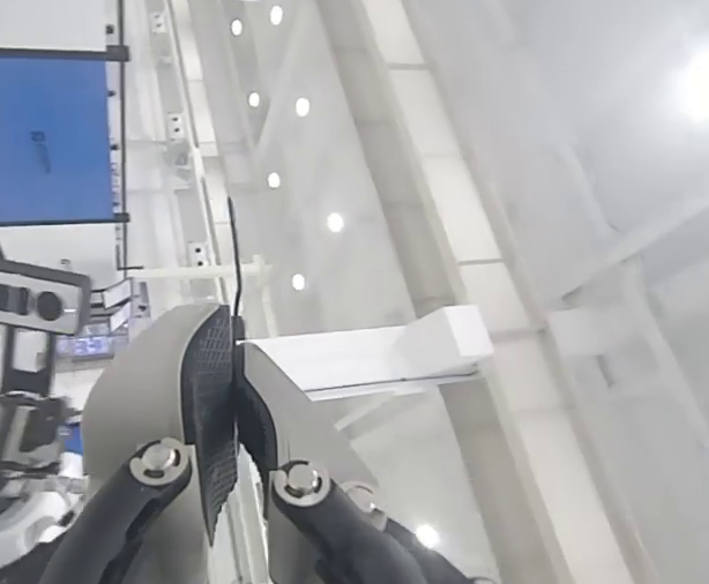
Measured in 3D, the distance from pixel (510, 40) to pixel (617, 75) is 0.75 m.
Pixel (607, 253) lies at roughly 3.26 m from the camera.
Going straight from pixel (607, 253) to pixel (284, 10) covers 3.59 m.
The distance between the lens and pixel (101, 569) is 0.06 m.
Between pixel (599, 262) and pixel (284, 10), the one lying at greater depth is pixel (284, 10).
